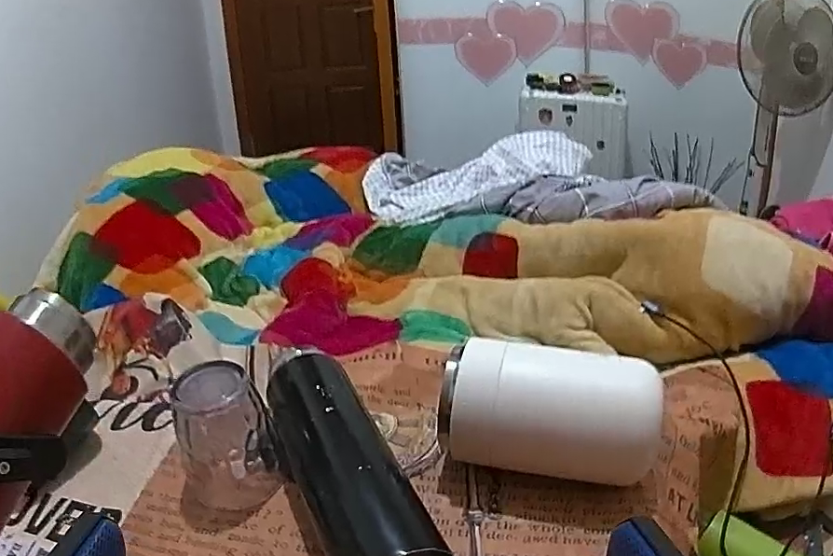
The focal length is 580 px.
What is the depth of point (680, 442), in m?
0.41
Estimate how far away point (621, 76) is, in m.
1.78
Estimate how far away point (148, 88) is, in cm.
217.5
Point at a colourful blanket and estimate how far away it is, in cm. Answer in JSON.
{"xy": [379, 267], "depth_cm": 85.2}
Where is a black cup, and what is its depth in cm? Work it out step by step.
Pixel: (356, 481)
Opposite edges: (308, 509), (395, 458)
Apparent size = √((395 − 308)² + (509 − 458)²) = 101 px
Real size ≈ 5.8 cm
Depth = focal length × real size ÷ apparent size = 580 × 5.8 ÷ 101 = 33.3 cm
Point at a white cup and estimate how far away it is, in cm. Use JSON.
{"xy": [552, 411], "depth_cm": 32.8}
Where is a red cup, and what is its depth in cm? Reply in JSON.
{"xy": [6, 397], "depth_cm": 19.7}
